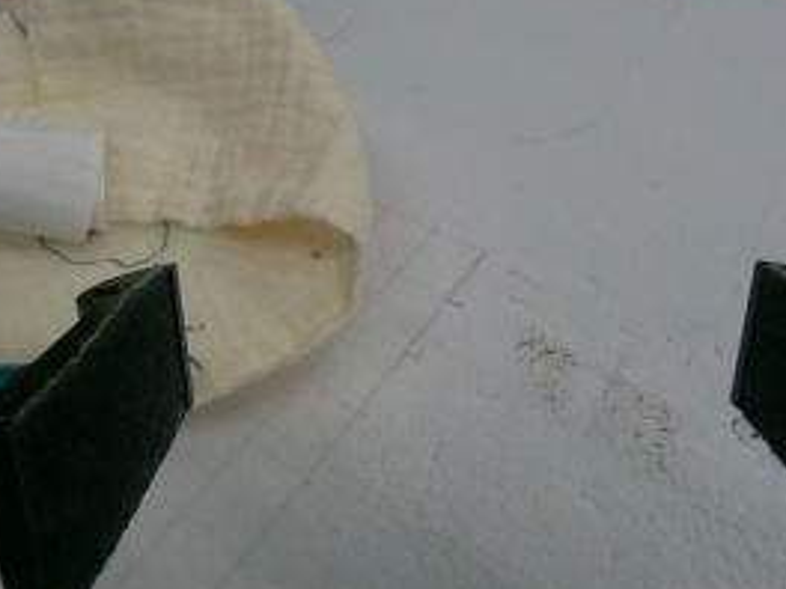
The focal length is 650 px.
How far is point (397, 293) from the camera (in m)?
0.206
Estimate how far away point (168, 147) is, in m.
0.210
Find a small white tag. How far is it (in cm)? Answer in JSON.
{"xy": [40, 182], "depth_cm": 18.4}
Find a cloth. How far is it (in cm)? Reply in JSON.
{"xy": [135, 43], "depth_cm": 21.0}
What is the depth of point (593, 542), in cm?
15.3
